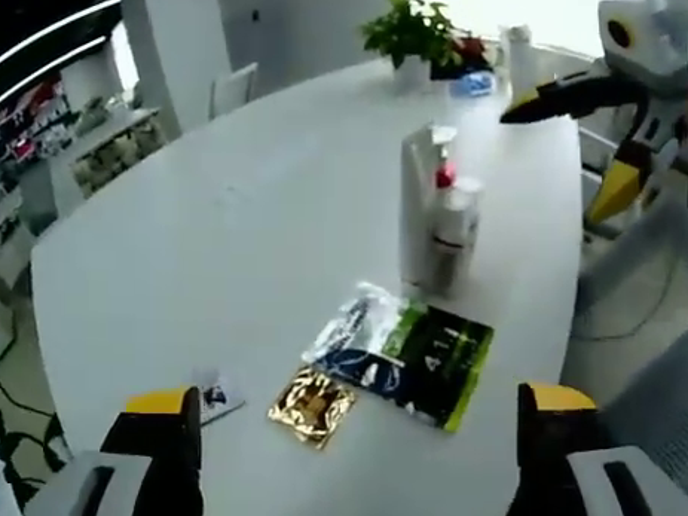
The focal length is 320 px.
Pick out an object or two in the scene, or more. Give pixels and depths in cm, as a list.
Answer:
- potted plant (413, 33): 86.4 cm
- white oval table (242, 216): 49.7 cm

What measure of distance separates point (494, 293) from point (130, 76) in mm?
5509

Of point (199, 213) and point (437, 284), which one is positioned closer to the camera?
point (437, 284)

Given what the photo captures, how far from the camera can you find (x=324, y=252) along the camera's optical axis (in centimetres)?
40.6

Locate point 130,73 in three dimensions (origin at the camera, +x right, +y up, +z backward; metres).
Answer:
(-3.345, 2.848, -3.423)

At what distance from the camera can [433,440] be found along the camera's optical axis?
8.70 inches

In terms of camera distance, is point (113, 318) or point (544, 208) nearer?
point (113, 318)

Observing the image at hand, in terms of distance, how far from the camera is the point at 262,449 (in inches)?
9.13

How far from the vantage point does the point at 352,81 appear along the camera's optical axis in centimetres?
117.1

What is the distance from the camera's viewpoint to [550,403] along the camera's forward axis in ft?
0.260

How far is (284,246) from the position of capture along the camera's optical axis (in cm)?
42.7

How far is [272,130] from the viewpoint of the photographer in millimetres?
811

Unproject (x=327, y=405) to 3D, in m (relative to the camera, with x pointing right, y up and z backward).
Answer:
(-0.015, -0.131, -0.259)

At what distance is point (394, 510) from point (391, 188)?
0.442m

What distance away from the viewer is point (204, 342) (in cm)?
32.4

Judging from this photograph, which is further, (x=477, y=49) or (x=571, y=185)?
(x=477, y=49)

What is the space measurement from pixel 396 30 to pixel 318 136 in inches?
22.88

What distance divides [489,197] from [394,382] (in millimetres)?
334
